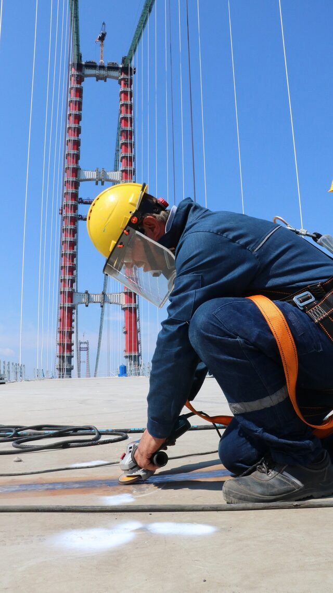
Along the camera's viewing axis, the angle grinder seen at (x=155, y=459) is 1.72 m out.
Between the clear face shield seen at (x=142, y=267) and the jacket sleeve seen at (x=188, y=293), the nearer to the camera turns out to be the jacket sleeve.
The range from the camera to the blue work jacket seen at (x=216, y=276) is 1.62 m.
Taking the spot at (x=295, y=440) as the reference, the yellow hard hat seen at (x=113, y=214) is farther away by 0.56 m.
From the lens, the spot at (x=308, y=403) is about 1.63 m away.
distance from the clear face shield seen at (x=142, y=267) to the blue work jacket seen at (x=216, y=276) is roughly 0.58 m
